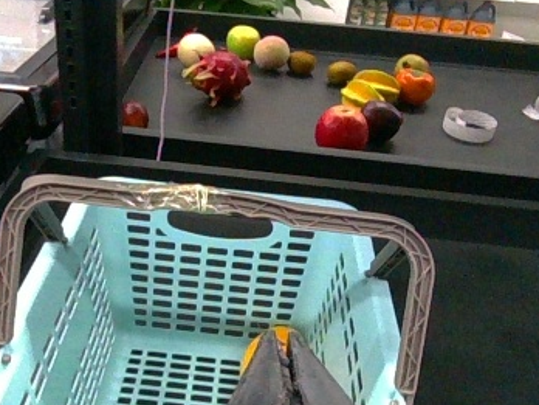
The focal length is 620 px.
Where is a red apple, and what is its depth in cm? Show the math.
Location: (341, 128)
Opposite edges: (317, 124), (368, 129)
Span in the image = √((368 - 317)² + (129 - 124)²) = 51 px
True span ≈ 9.2 cm
Depth = focal length · true span / span in the image = 620 · 9.2 / 51 = 111.8 cm
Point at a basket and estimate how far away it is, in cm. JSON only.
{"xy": [130, 321], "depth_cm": 70.7}
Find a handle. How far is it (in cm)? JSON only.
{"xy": [41, 190], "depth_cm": 40.8}
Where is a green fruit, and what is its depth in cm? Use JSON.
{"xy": [341, 70], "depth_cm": 143.0}
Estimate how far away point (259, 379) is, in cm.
8.4
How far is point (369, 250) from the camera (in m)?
0.569
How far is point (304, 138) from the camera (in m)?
1.203
